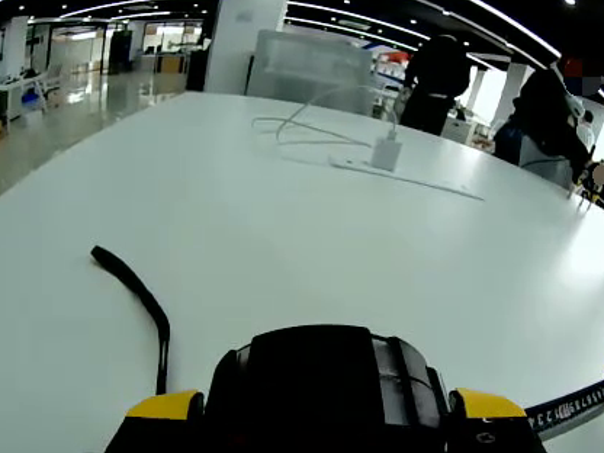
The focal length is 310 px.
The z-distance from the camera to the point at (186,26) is 448.7 cm.
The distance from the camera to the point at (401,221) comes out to 34.2 cm.
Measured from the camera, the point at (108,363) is 13.6 cm away.
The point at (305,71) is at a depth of 100.1 cm.
